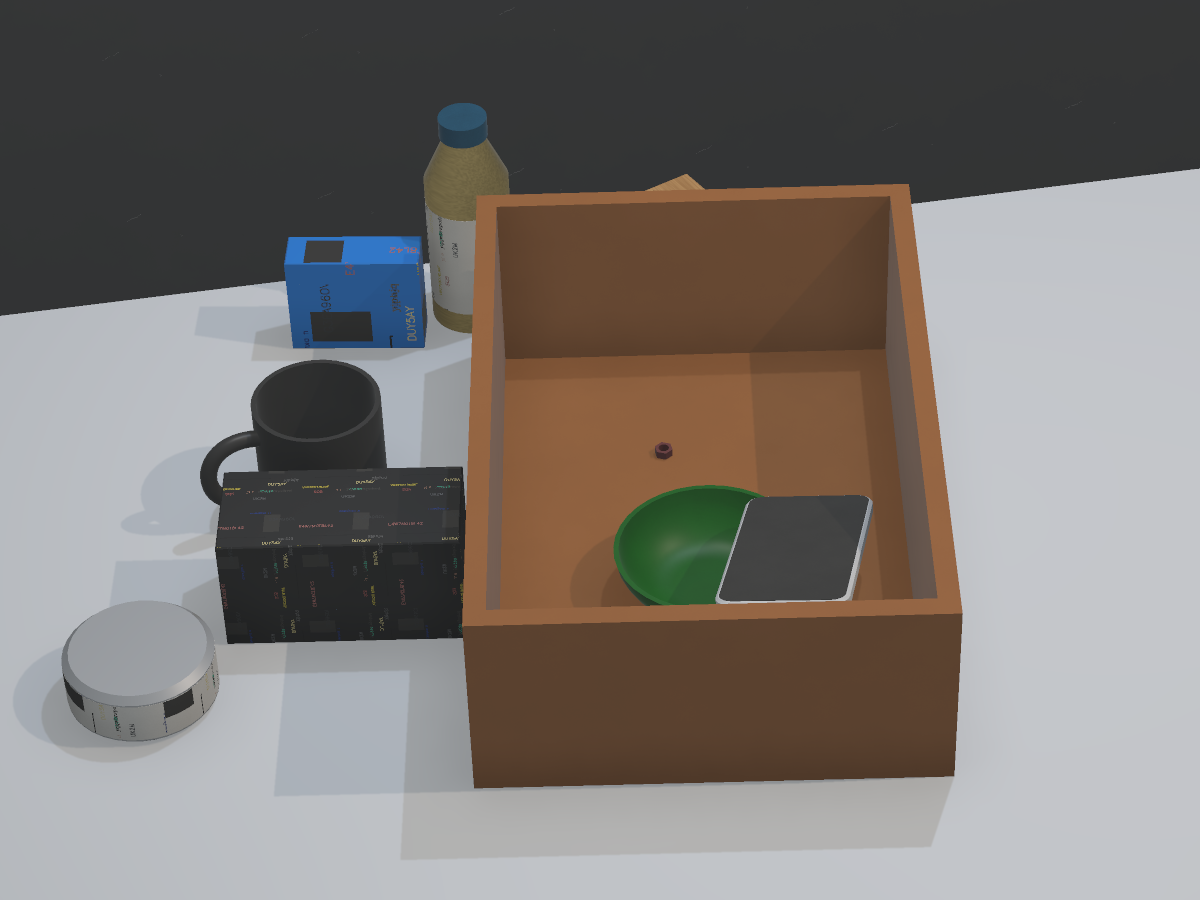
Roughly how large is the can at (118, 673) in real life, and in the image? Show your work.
Physical size: about 8.3 cm
Opposite edges: (64, 681), (216, 660)
Apparent size = sqrt((216 - 64)^2 + (681 - 660)^2) = 153 px
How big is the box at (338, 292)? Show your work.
Physical size: about 8.5 cm
Opposite edges: (287, 293), (424, 291)
Apparent size = sqrt((424 - 287)^2 + (293 - 291)^2) = 137 px
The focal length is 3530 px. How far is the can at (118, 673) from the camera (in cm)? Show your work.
Distance from the camera = focal length * physical size / apparent size = 3530 * 8.3 / 153 = 191.5 cm
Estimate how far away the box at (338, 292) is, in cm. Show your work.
Distance from the camera = focal length * physical size / apparent size = 3530 * 8.5 / 137 = 219.0 cm
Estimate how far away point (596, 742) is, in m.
1.891
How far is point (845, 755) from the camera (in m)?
1.898
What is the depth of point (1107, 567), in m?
2.034
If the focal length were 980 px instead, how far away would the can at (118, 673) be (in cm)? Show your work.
Distance from the camera = focal length * physical size / apparent size = 980 * 8.3 / 153 = 53.2 cm
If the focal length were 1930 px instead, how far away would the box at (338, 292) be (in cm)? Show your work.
Distance from the camera = focal length * physical size / apparent size = 1930 * 8.5 / 137 = 119.7 cm
